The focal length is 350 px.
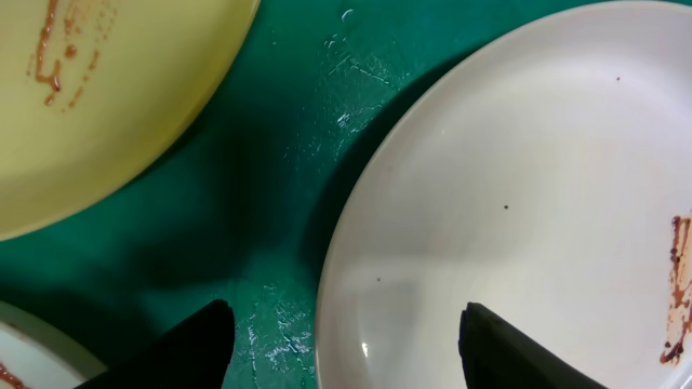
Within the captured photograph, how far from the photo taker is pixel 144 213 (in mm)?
103

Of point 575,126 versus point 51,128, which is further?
point 575,126

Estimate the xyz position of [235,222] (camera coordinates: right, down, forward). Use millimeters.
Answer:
(-35, 8, 108)

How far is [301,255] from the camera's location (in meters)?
0.113

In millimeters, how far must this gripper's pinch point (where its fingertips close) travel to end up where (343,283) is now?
17

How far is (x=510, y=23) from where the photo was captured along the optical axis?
112mm

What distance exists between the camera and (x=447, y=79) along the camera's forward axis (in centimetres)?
10.1

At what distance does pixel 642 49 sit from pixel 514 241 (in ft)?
0.241

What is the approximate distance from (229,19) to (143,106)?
0.105 feet

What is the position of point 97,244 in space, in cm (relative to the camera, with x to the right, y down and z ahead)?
(-7.4, 1.4, 10.2)

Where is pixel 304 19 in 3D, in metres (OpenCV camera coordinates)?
(-0.013, -0.051, 0.101)

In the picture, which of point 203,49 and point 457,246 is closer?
point 203,49

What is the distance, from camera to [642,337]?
14.0cm

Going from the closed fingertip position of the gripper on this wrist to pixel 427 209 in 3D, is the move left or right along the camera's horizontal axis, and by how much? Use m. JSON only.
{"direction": "right", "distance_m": 0.027}

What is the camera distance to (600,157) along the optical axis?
0.400ft

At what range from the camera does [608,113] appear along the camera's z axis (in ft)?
0.392

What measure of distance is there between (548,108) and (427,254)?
6.3 cm

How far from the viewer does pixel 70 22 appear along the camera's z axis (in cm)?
8.7

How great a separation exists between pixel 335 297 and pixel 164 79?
0.079 m

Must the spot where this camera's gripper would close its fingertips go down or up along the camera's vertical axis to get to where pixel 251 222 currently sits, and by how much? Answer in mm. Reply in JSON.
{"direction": "up", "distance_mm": 26}

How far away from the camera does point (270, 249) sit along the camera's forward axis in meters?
0.111

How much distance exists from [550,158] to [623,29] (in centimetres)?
4.2

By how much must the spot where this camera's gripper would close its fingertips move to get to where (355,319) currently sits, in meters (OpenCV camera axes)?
(0.003, 0.007, 0.021)

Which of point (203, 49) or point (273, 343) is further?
point (273, 343)

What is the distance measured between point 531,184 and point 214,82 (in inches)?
4.08
